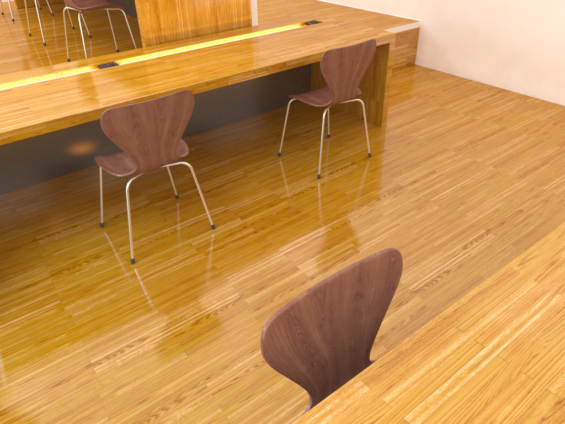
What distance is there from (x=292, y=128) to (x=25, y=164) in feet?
5.35

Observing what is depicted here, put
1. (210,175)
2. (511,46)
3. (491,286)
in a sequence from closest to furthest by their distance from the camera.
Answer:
(491,286) → (210,175) → (511,46)

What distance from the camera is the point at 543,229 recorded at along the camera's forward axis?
7.51 feet

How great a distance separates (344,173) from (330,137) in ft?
1.56

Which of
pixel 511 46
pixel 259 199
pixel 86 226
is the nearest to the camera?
pixel 86 226

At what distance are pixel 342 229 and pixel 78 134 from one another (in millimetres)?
1597

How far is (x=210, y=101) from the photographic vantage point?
3225mm

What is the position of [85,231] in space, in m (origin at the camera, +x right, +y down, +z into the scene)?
(-0.95, 0.09, 2.35)

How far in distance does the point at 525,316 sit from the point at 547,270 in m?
0.18

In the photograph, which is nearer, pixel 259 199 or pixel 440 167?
pixel 259 199

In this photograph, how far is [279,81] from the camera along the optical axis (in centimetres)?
352

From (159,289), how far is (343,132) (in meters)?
1.76

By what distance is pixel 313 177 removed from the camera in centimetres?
274

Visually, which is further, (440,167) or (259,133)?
(259,133)

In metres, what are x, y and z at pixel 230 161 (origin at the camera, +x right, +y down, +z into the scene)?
(-0.31, -0.30, 2.92)

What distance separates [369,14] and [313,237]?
3032mm

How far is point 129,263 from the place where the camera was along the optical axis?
214cm

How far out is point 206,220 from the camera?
2.40 metres

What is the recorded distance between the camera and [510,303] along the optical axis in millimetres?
1044

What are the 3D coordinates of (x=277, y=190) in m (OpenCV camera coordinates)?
(-0.03, -0.12, 2.63)

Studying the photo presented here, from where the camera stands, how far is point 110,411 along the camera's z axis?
1.53 m

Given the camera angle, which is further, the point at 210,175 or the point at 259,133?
the point at 259,133

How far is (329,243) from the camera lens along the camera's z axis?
2231mm
